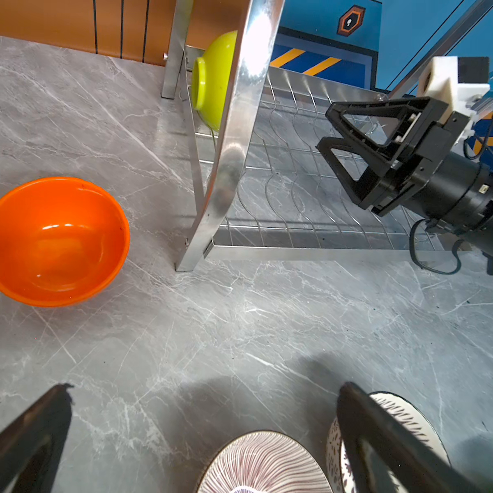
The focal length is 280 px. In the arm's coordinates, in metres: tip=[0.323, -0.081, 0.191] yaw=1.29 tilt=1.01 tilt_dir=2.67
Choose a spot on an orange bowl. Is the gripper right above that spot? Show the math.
Orange bowl: pixel (54, 233)
Going straight down, the gripper lands at: (148, 403)
Offset right in the image ≈ -0.102 m
Offset up in the image ≈ 0.129 m
Image right, in the arm's axes = (cos(yaw), sin(yaw)) = (cos(1.29), sin(1.29)) = (0.277, 0.961)
Image up, in the arm's axes = (-sin(yaw), cos(yaw)) = (-0.961, 0.277)
Move = offset right * image right + offset up * image up = -0.102 * (0.277, 0.961) + 0.129 * (-0.961, 0.277) = (-0.152, -0.062) m
New position = tip + move = (0.323, -0.081) + (-0.152, -0.062) = (0.171, -0.143) m
Length of the move = sqrt((-0.152)^2 + (-0.062)^2) = 0.164 m
Lined up (within 0.02 m)? 0.164 >= 0.02, so no
